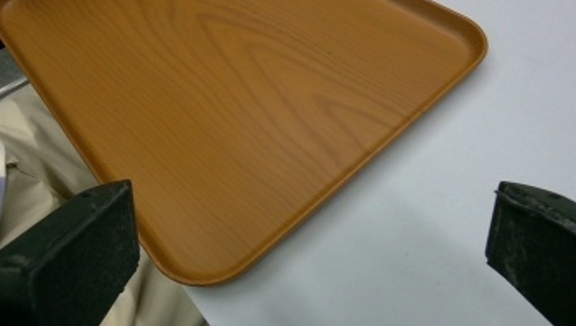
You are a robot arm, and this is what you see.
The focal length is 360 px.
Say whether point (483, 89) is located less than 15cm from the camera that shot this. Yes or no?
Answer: no
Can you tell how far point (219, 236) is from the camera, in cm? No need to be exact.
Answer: The camera is 20cm from point (219, 236).
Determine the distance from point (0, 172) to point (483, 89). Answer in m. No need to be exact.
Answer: It comes to 0.35m.
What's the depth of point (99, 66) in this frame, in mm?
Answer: Close to 285mm.
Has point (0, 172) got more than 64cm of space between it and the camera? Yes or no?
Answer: no
